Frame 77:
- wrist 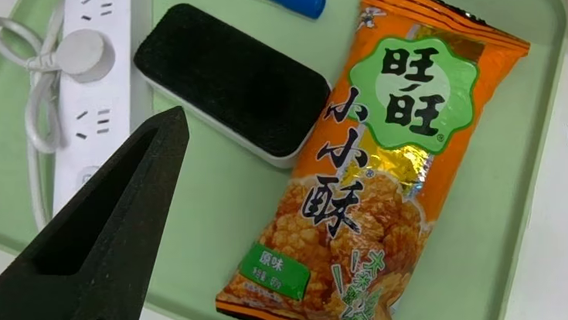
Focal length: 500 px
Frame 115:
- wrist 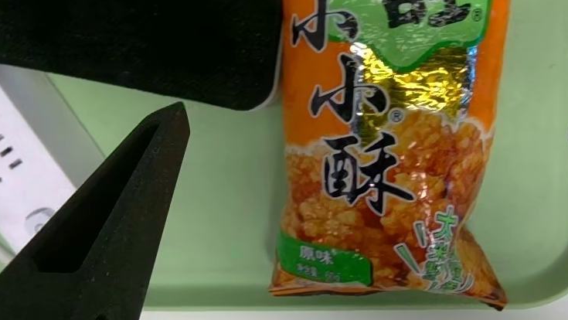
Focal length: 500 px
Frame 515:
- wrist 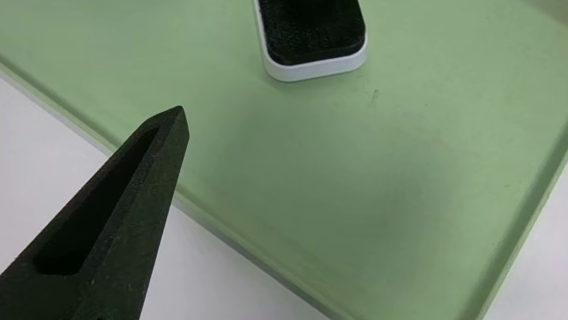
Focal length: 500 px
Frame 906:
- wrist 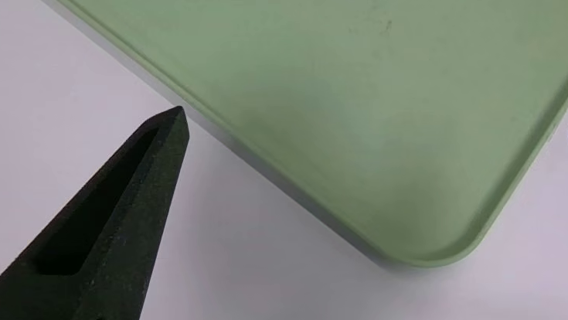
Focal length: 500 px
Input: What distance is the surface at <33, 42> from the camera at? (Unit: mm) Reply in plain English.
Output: From the lens, the surface at <33, 42> is about 293 mm away.
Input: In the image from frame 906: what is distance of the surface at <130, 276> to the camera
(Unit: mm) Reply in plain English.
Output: Looking through the camera, the surface at <130, 276> is about 91 mm away.
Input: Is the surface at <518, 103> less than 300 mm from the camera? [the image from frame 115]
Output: yes
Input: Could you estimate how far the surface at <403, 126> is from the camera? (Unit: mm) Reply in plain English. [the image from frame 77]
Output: The surface at <403, 126> has a depth from the camera of 253 mm.
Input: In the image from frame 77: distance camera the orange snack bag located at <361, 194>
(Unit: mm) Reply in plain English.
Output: The camera sees the orange snack bag located at <361, 194> at a depth of 244 mm.
